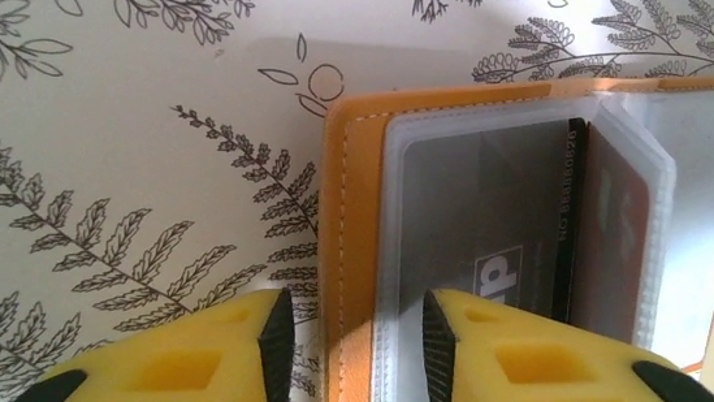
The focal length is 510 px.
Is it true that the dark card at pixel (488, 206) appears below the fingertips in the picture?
No.
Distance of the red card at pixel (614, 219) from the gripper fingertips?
64 millimetres.
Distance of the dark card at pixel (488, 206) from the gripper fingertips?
35 millimetres.
